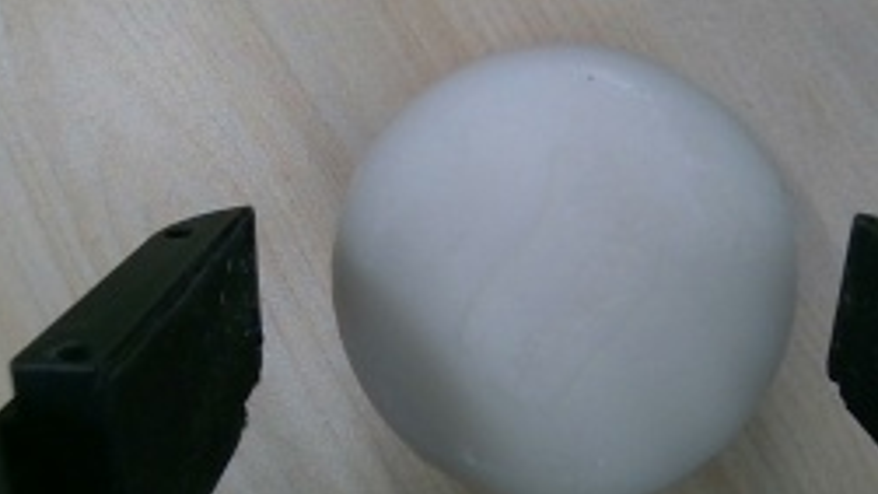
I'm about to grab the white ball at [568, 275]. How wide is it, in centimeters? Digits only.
6.2

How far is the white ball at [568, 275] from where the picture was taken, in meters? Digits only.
0.099

